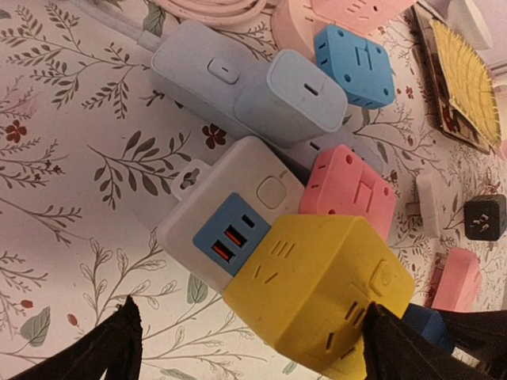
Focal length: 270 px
Question: Need the left-right offset of the pink cube at pixel <344, 186> wrt the fingertips. Report lengths in inches. Count right as positive.
Answer: 2.0

Question: Need the left-right offset of the yellow cube at pixel <303, 290> wrt the fingertips. Report lengths in inches. Count right as positive.
Answer: 0.7

Question: How far must I push the gripper forward so the fingertips line up with the pink cube at pixel <344, 186>, in inches?
Answer: 2.8

Question: In the image seen by the wrist camera, must the arm shift upward or downward to aim at the yellow cube at pixel <303, 290>?
Answer: up

